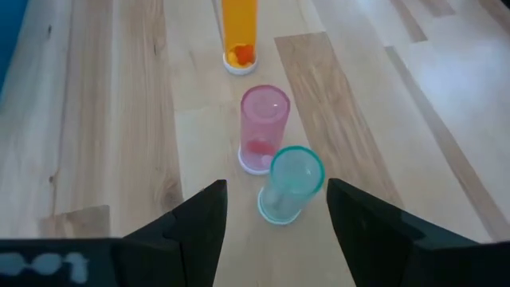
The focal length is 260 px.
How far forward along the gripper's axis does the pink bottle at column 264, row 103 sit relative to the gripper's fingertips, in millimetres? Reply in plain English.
About 21 mm, forward only.
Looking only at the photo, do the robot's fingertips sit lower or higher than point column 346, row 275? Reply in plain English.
In the photo, the robot's fingertips appear higher than point column 346, row 275.
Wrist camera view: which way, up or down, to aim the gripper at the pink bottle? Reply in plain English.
Head up to aim at the pink bottle.
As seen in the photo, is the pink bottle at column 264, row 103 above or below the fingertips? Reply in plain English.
In the photo, the pink bottle at column 264, row 103 is above the fingertips.
